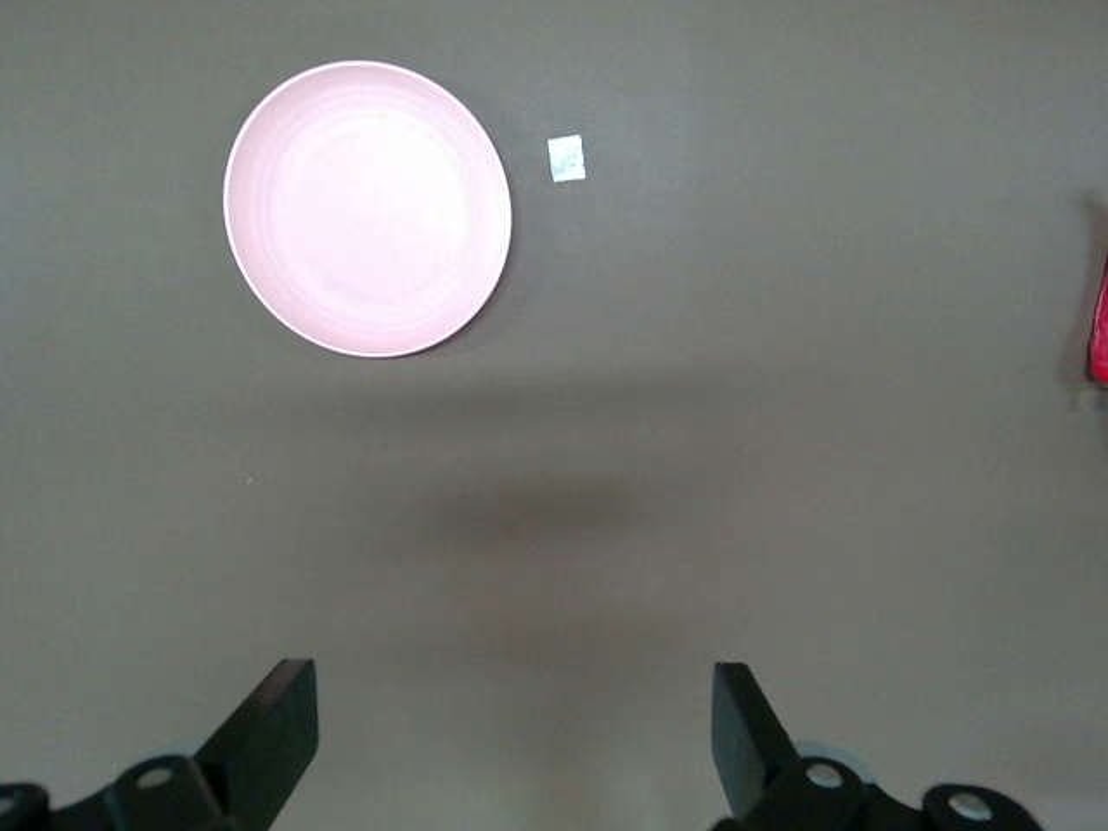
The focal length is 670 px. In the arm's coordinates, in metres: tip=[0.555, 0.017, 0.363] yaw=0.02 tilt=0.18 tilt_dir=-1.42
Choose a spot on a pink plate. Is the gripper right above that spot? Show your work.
Pink plate: at (367, 203)
Going straight down, the gripper lands at: (533, 378)
Error right in the picture ~ -0.116 m
Error up in the picture ~ 0.132 m
Picture right, in the arm's axes = (cos(yaw), sin(yaw)) = (cos(0.02), sin(0.02)) = (1.000, 0.020)
Picture up, in the arm's axes = (-sin(yaw), cos(yaw)) = (-0.020, 1.000)
Move = error right * picture right + error up * picture up = -0.116 * (1.000, 0.020) + 0.132 * (-0.020, 1.000) = (-0.119, 0.130) m
Target = tip + move = (0.555, 0.017) + (-0.119, 0.130) = (0.436, 0.147) m
Distance to move = sqrt((-0.119)**2 + 0.130**2) = 0.176 m
Lined up (within 0.02 m)? 0.176 >= 0.02, so no
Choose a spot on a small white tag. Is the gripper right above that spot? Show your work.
Small white tag: at (566, 154)
Going straight down, the gripper lands at: (533, 378)
Error right in the picture ~ 0.028 m
Error up in the picture ~ 0.163 m
Picture right, in the arm's axes = (cos(yaw), sin(yaw)) = (cos(0.02), sin(0.02)) = (1.000, 0.020)
Picture up, in the arm's axes = (-sin(yaw), cos(yaw)) = (-0.020, 1.000)
Move = error right * picture right + error up * picture up = 0.028 * (1.000, 0.020) + 0.163 * (-0.020, 1.000) = (0.025, 0.164) m
Target = tip + move = (0.555, 0.017) + (0.025, 0.164) = (0.580, 0.181) m
Distance to move = sqrt(0.025**2 + 0.164**2) = 0.166 m
Lined up (within 0.02 m)? 0.166 >= 0.02, so no
